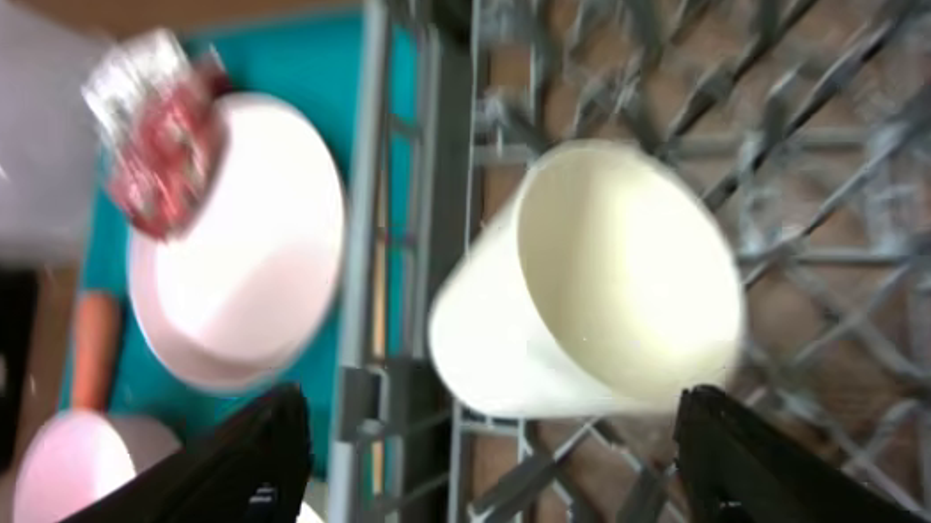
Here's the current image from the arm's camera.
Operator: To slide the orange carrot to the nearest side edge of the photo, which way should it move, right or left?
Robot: Left.
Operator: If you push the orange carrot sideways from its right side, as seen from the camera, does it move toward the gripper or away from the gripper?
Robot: Away from the gripper.
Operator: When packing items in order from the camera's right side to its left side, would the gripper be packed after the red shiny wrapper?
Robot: No.
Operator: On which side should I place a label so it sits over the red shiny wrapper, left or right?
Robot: Left.
